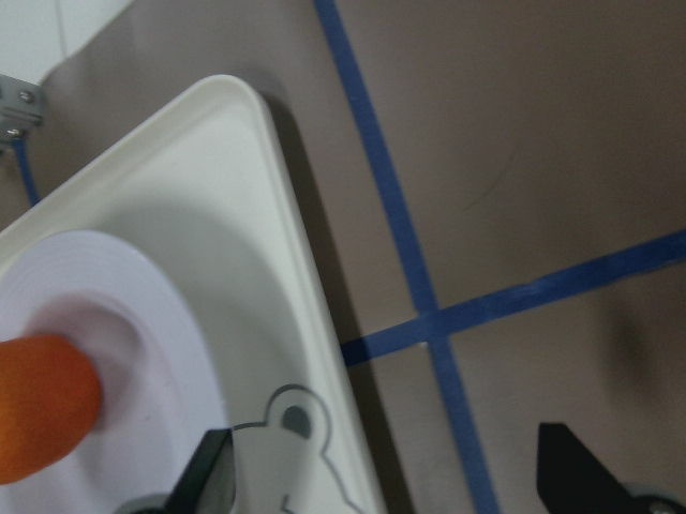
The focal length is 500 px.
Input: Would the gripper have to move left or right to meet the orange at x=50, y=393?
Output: left
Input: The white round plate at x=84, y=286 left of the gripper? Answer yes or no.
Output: yes
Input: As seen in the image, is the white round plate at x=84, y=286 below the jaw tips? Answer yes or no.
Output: no
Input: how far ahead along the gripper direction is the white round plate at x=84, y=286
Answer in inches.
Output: 3.9 inches
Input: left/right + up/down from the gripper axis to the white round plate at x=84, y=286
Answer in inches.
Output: 5.8 inches left; 1.4 inches up
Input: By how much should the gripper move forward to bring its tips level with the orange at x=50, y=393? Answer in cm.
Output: 8.5 centimeters
